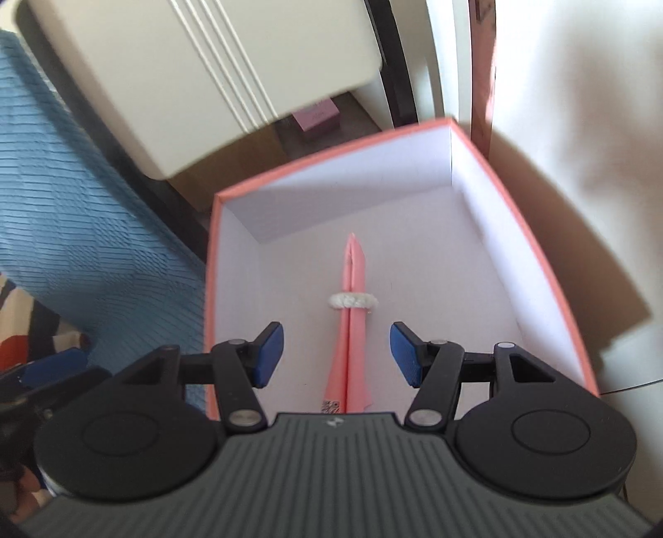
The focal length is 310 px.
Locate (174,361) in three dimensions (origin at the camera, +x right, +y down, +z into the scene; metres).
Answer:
(-0.047, 0.029, 0.077)

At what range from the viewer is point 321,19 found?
220 millimetres

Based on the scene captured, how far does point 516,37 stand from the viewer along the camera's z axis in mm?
177

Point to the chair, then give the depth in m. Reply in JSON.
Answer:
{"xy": [166, 83], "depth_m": 0.215}

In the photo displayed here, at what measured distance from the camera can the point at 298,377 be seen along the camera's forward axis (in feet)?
1.046

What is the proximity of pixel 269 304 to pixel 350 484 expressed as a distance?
0.339 metres

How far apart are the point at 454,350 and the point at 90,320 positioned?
2.053ft

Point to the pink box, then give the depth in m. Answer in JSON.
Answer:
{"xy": [535, 248], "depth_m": 0.231}

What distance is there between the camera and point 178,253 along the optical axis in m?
0.398

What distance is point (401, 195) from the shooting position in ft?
1.269

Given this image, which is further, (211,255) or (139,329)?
(139,329)

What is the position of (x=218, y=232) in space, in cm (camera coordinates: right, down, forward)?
(-13.7, -3.3, 33.3)

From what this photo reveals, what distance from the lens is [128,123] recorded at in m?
0.232

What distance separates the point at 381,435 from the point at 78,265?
0.502 m

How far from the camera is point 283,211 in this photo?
15.04 inches

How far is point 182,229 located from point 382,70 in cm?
30.7

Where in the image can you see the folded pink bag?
[351, 331]

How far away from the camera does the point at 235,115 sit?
0.916 feet

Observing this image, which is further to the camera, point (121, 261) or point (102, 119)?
point (121, 261)
